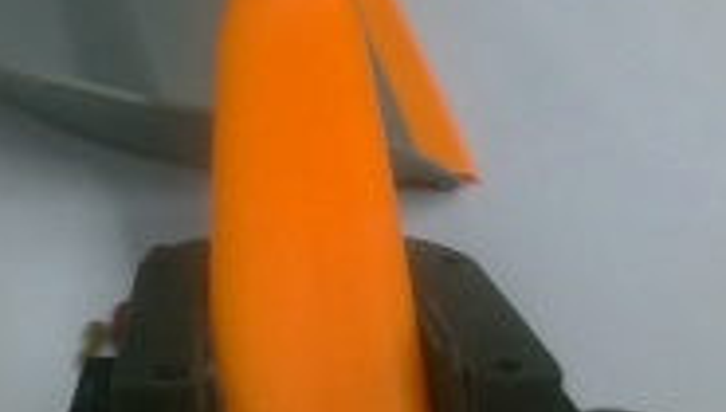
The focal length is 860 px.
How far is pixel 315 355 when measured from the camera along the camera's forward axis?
83mm

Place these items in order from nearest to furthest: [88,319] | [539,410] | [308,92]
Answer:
1. [539,410]
2. [308,92]
3. [88,319]

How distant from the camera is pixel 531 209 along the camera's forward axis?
0.674 feet

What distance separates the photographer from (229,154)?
0.099 metres

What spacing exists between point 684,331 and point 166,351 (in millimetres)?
142

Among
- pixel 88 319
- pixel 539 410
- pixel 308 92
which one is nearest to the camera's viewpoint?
pixel 539 410

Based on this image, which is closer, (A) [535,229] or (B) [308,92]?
(B) [308,92]

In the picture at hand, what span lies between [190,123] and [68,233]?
35 mm

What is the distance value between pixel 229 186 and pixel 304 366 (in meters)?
0.024

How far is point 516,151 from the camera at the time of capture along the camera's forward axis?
218 millimetres

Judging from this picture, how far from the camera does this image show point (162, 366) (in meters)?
0.076

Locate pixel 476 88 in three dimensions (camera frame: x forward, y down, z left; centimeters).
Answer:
(23.2, -3.0, -2.8)

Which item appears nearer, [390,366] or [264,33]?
[390,366]

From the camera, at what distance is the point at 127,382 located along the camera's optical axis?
72mm

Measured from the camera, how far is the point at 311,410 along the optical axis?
0.079 m

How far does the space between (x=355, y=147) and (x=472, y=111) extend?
13.2 centimetres

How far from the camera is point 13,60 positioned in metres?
0.204

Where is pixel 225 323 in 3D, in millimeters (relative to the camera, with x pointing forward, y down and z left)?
(86, 12, 14)

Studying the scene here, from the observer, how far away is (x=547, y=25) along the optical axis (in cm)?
25.9

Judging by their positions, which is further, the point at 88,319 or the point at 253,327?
the point at 88,319

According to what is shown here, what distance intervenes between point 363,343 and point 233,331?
13 millimetres

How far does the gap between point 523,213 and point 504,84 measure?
0.152ft

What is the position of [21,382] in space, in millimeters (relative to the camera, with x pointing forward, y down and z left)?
(148, 32, 63)
